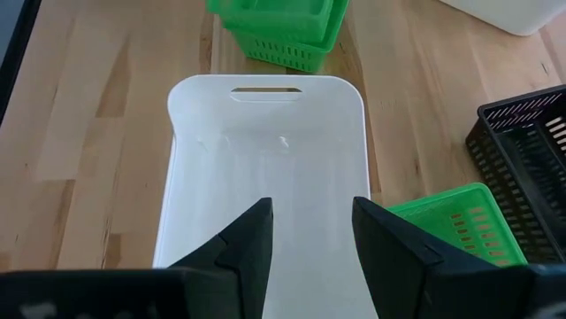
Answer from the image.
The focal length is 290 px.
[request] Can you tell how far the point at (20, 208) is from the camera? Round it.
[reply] 28 cm.
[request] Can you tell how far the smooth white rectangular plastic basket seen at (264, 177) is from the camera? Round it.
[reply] 29 cm.
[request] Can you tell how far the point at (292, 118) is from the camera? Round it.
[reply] 26 cm.
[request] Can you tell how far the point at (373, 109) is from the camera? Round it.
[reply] 31 cm.
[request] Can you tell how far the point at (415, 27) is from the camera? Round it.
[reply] 35 cm.
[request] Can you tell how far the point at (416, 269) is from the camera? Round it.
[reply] 6 cm.
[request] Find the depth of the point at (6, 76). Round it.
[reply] 33 cm.
